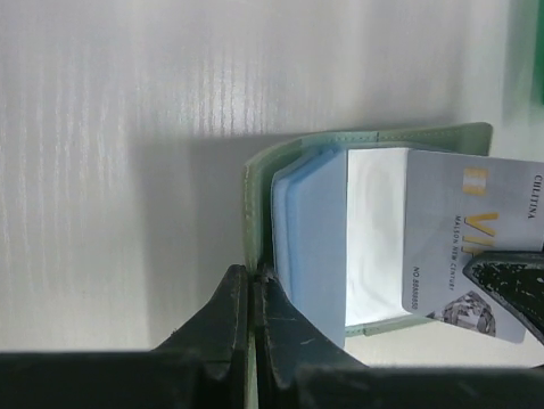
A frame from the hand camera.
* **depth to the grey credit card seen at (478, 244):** 19 centimetres
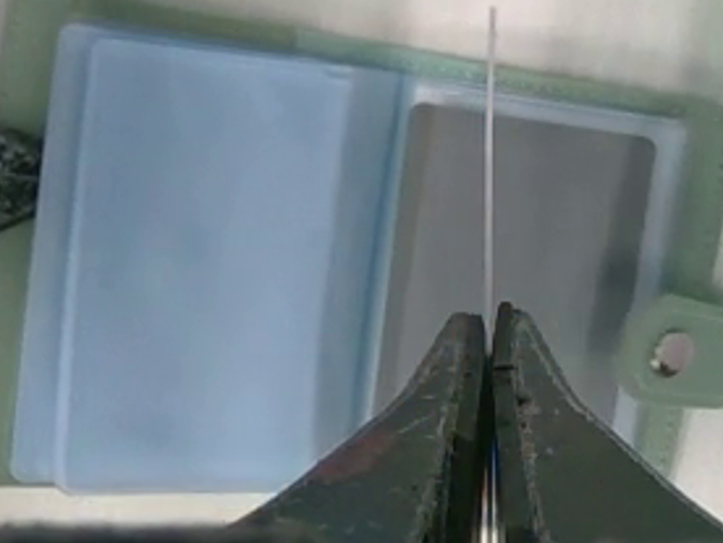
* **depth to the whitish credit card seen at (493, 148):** 22 centimetres
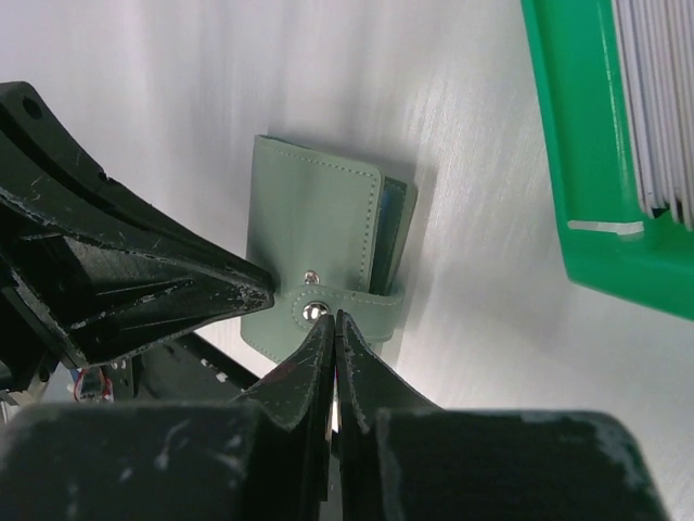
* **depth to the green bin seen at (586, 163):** 10 centimetres
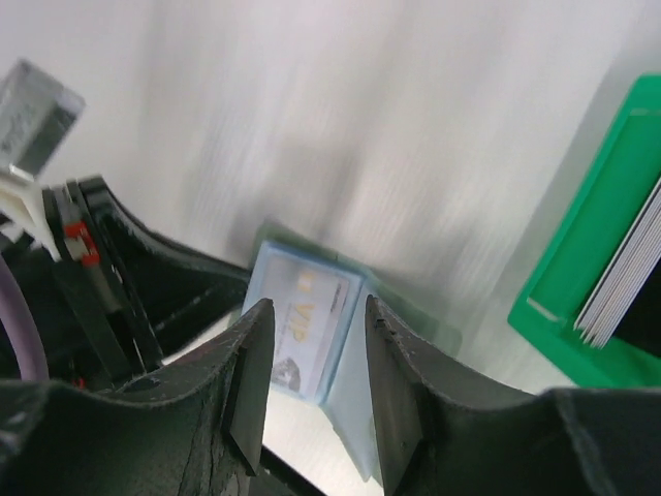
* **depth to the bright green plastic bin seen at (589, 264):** 17 centimetres
